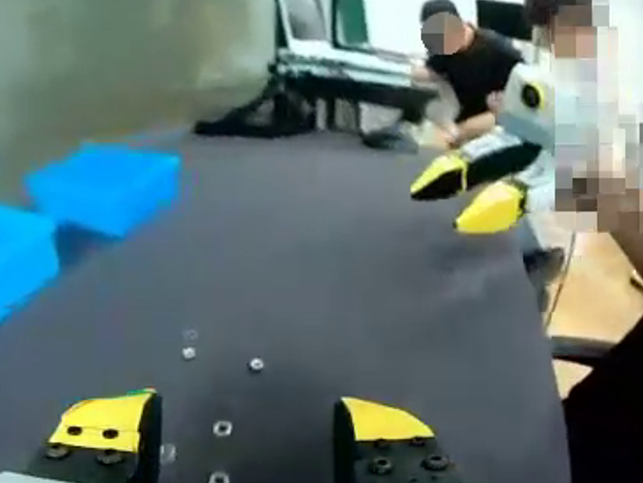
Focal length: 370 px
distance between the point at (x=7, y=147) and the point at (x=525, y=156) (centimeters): 67.5
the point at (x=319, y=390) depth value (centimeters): 20.5
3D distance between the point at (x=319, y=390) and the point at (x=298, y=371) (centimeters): 1.9
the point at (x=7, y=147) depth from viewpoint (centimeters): 41.4
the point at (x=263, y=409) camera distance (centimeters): 19.0
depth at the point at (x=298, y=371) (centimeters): 21.7
